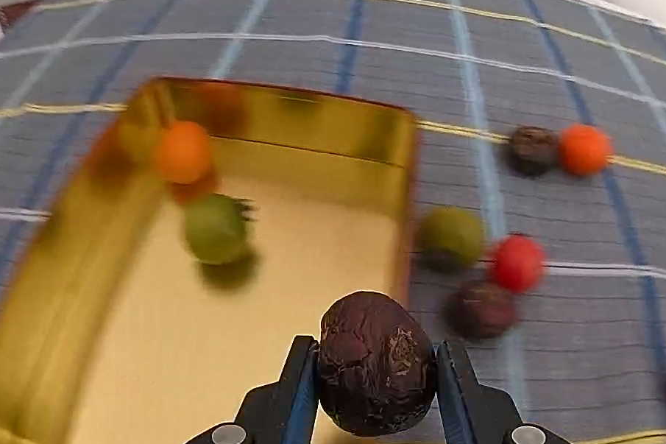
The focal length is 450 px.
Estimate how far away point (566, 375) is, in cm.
21.6
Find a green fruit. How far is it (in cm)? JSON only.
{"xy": [449, 240], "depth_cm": 22.7}
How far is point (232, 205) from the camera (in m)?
0.22
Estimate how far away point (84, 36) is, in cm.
37.0
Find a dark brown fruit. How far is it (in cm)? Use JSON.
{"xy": [375, 359], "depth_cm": 10.5}
